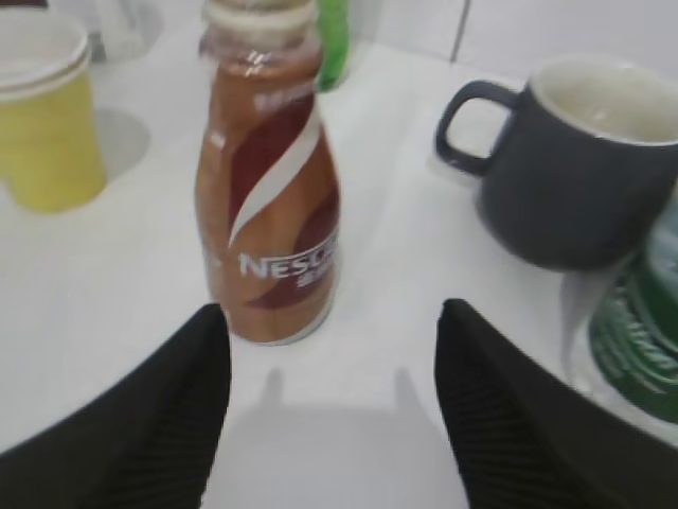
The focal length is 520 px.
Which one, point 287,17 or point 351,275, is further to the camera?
point 351,275

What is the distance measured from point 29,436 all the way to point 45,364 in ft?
0.48

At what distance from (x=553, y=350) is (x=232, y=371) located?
0.411 feet

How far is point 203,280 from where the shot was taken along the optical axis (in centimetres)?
22.9

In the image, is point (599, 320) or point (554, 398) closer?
point (554, 398)

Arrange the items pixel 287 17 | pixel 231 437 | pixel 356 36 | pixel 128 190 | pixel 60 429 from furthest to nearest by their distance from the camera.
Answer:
pixel 356 36, pixel 128 190, pixel 231 437, pixel 287 17, pixel 60 429

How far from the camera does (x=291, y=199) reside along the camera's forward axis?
0.15 metres

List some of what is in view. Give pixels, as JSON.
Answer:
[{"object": "green-labelled water bottle", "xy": [636, 330]}]

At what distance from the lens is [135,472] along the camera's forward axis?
86 mm

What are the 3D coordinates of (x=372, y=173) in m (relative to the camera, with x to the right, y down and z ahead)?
(0.017, -0.034, 0.284)

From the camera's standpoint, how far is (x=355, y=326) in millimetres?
212

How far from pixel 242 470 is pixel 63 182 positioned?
0.542 ft

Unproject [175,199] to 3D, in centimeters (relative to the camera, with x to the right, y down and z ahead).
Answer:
(-8.5, -1.8, 26.6)

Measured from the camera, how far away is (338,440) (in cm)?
17.9

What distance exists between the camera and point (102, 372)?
197 millimetres

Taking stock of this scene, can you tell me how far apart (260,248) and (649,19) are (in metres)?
0.31

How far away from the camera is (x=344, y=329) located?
0.694 ft

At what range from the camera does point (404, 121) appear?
1.050 ft
